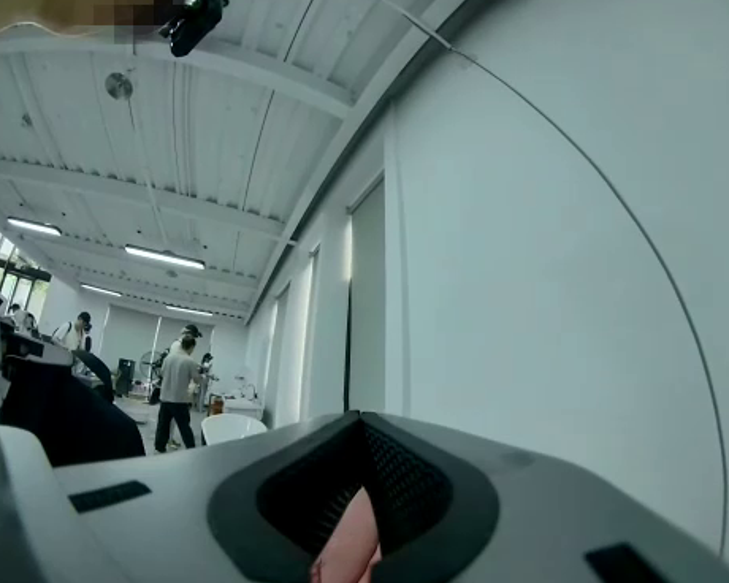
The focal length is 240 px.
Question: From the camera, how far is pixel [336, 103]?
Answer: That's 1.217 m.

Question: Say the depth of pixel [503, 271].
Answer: Roughly 0.519 m from the viewpoint.

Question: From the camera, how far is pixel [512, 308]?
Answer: Looks like 0.482 m.

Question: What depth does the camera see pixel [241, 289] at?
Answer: The camera is 4.107 m from pixel [241, 289].

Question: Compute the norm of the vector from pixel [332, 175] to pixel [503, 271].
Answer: Looks like 1.858 m.

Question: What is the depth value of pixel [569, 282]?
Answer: About 0.379 m.

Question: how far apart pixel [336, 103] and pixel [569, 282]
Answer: Approximately 1.488 m.

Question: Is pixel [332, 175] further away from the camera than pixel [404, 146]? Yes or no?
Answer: Yes

